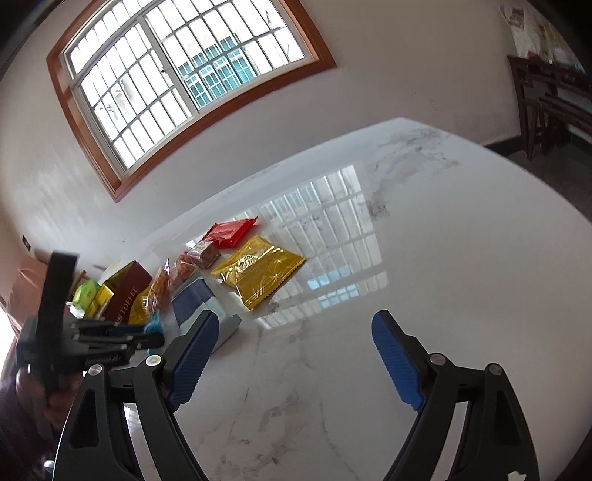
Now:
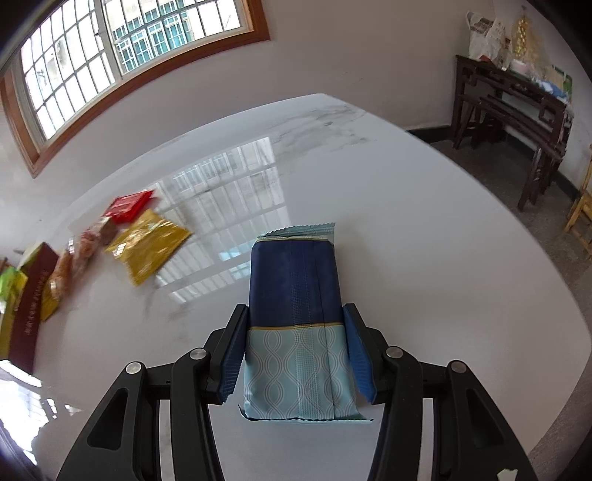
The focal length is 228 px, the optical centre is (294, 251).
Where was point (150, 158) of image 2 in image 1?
[244, 187]
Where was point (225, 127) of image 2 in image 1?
[317, 156]
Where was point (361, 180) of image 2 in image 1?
[463, 204]
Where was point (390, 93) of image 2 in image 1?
[460, 109]
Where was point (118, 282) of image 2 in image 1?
[225, 304]
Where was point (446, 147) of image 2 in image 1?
[521, 159]
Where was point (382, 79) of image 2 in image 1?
[449, 95]
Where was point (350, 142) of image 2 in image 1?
[444, 166]
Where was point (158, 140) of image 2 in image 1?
[245, 171]
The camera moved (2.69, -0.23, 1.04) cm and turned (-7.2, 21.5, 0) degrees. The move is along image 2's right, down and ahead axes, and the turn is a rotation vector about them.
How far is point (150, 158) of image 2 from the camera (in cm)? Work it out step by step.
Match in image 1: (244, 187)
Lens distortion: too large to triangulate
Depth by eye ≈ 41.4 cm
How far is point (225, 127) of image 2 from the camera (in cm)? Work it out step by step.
Match in image 1: (317, 156)
Lens distortion: too large to triangulate
Depth by eye ≈ 41.3 cm
